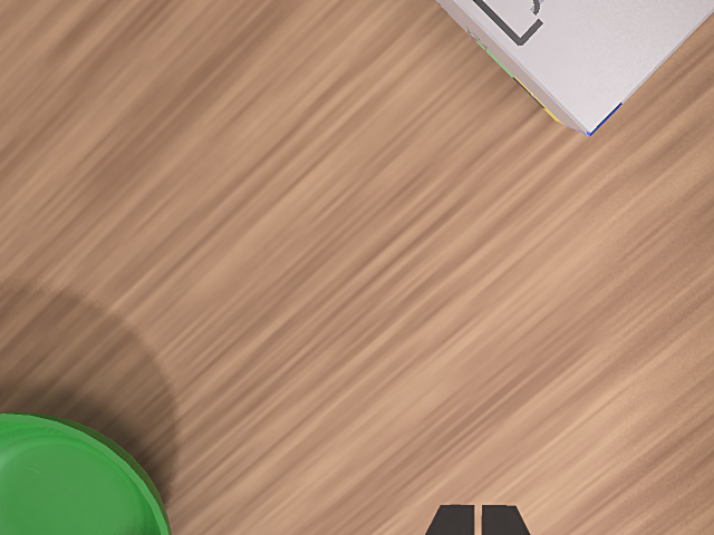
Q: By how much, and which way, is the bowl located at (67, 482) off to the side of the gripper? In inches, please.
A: left by 6.7
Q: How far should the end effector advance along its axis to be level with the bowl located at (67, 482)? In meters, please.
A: 0.191
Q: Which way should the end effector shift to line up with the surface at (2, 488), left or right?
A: left
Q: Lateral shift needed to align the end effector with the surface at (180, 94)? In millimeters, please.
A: left by 112
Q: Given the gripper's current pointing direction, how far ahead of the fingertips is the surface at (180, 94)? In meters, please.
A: 0.203
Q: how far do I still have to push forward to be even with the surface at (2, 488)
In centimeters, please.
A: 19.1
